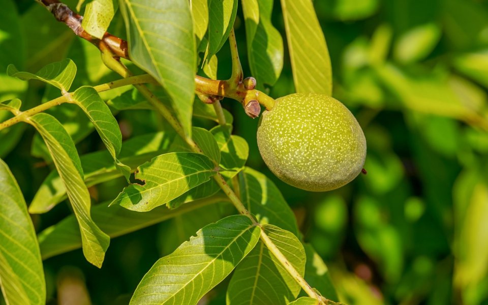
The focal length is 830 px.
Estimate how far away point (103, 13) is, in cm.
33.8
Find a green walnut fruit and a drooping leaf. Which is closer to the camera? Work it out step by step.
Green walnut fruit: pixel (312, 142), depth ≈ 34.6 cm
Drooping leaf: pixel (110, 224), depth ≈ 41.4 cm
Comparison: 34.6 < 41.4
Answer: green walnut fruit
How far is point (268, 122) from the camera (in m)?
0.354
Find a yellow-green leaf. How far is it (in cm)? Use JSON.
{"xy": [71, 183], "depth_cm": 33.9}
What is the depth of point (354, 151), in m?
0.351
